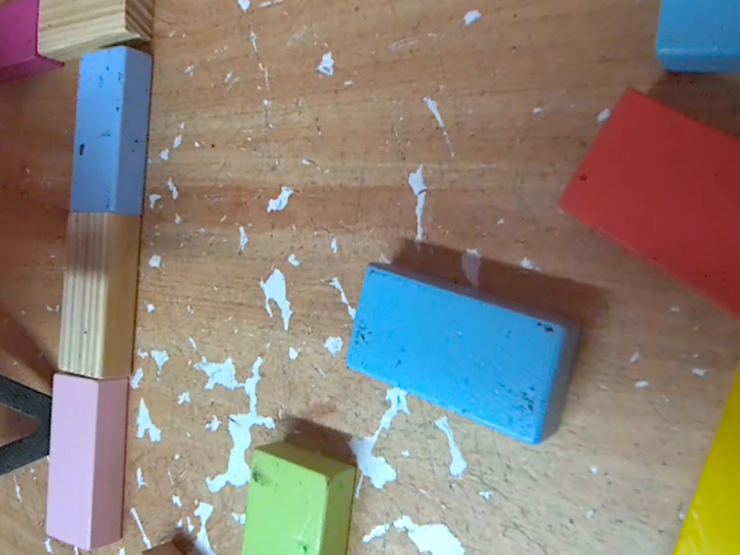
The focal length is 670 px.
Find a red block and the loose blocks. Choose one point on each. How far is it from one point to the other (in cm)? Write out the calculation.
Red block: at (738, 222), depth ≈ 13.9 cm
Loose blocks: at (462, 348), depth ≈ 17.3 cm
Gap across the image ≈ 5.8 cm
Depth gap = 17.3 − 13.9 = 3.4 cm
Total distance = √(gap across the image² + depth gap²) = √(5.8² + 3.4²) = 6.7 cm
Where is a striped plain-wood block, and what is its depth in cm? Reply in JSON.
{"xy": [97, 7], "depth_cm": 27.2}
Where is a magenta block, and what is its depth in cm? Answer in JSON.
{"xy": [3, 39], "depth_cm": 31.2}
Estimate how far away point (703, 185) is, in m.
0.14
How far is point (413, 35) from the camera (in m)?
0.20
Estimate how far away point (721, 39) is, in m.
0.14
